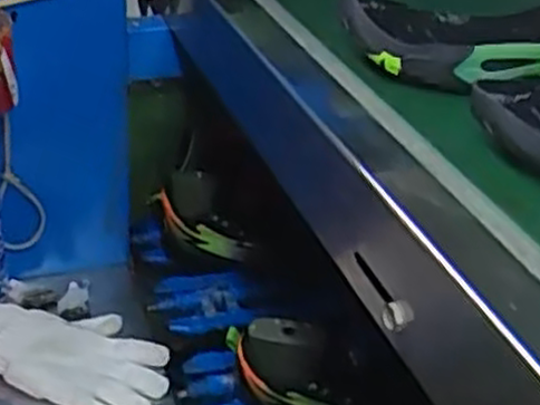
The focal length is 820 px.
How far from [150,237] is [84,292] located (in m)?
0.164

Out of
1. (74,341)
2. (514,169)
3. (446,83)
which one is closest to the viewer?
(514,169)

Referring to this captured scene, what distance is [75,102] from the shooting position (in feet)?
3.087

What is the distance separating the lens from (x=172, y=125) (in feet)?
3.193

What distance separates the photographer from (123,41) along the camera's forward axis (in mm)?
862

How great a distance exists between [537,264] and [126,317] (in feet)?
1.866

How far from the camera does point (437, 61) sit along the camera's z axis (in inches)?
22.15

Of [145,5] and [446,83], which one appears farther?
[145,5]

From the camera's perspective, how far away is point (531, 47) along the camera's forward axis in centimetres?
56.9

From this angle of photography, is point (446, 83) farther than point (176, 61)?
No

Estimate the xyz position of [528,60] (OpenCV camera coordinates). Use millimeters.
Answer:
(176, -98, 578)

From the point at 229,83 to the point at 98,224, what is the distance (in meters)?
0.409

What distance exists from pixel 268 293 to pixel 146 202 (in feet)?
0.641

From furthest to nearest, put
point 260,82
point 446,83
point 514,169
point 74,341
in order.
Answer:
point 74,341 → point 260,82 → point 446,83 → point 514,169

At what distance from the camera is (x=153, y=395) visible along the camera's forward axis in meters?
0.815

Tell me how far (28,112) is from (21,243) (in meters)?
0.171

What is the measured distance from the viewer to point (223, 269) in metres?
1.022

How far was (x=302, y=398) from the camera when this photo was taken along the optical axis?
81.0cm

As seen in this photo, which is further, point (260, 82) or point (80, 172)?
point (80, 172)

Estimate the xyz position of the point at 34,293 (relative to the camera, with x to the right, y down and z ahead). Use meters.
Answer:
(-0.272, 0.105, 0.929)

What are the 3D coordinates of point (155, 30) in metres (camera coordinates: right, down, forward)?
(-0.120, -0.181, 0.844)

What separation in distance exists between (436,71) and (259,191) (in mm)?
436

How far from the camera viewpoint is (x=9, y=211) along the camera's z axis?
888 mm
